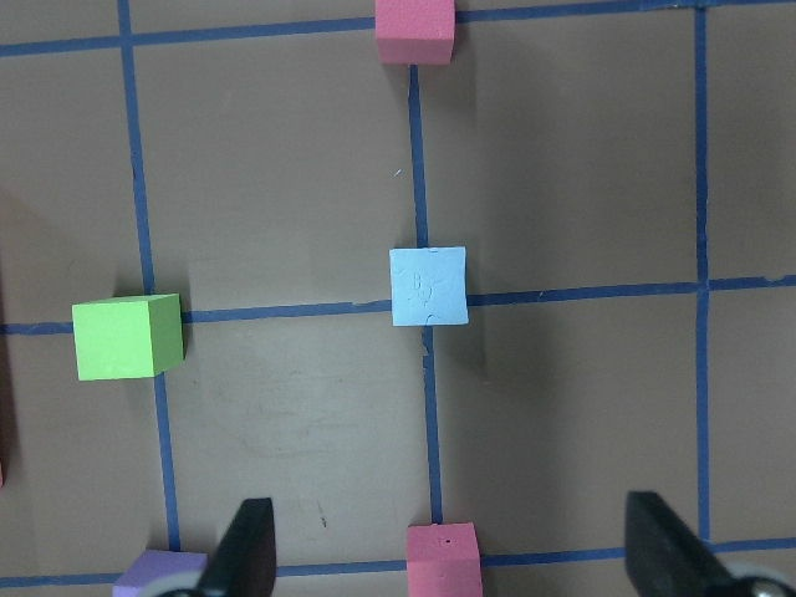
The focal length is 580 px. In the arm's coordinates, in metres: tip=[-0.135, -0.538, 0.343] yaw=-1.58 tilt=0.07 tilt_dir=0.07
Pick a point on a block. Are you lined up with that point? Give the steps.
Block: at (128, 336)
Where the gripper would land: (421, 349)
Offset right in the picture ≈ -0.228 m
Offset up in the picture ≈ 0.022 m
Picture right, in the arm's axes = (cos(yaw), sin(yaw)) = (cos(-1.58), sin(-1.58)) = (-0.009, -1.000)
Picture up, in the arm's axes = (-sin(yaw), cos(yaw)) = (1.000, -0.009)
Move = offset right × picture right + offset up × picture up = -0.228 × (-0.009, -1.000) + 0.022 × (1.000, -0.009) = (0.024, 0.228) m
Target = tip + move = (-0.135, -0.538) + (0.024, 0.228) = (-0.111, -0.310) m
Length of the move = √(0.024² + 0.228²) = 0.229 m
Lined up (within 0.02 m)? 0.229 ≥ 0.02, so no
